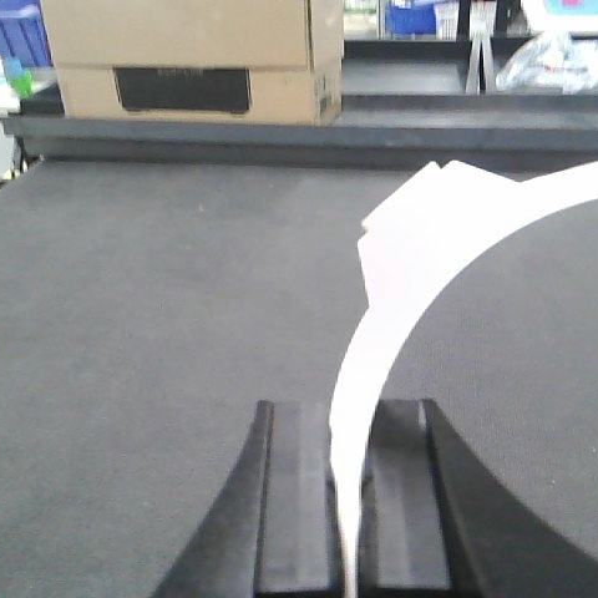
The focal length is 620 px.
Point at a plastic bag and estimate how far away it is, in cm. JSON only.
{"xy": [564, 55], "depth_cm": 172.8}
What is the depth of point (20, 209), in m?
1.001
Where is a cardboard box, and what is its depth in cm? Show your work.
Pixel: (258, 61)
Endpoints: (54, 61), (340, 61)
Size in pixels = 340 - 54 = 286 px
Physical size ≈ 50.4 cm
Depth = focal length · physical size / size in pixels = 620 · 50.4 / 286 = 109.3 cm
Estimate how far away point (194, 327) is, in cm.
71.7
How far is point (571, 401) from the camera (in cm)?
58.8
